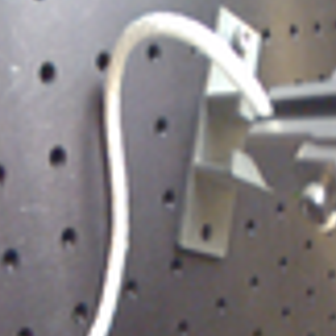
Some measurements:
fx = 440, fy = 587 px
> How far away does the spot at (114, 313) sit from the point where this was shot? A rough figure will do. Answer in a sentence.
I'd estimate 18 cm.
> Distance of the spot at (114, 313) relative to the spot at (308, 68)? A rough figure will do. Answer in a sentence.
It comes to 16 cm.
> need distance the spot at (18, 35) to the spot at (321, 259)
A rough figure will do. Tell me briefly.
Estimated: 21 cm.
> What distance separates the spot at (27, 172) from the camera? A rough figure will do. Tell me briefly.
Looks like 16 cm.
